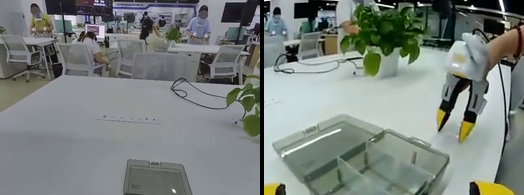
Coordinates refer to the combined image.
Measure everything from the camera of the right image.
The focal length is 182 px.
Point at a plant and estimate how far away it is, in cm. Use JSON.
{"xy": [385, 32], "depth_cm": 64.5}
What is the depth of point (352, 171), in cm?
20.8
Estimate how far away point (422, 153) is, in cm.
25.8
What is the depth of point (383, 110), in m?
0.469
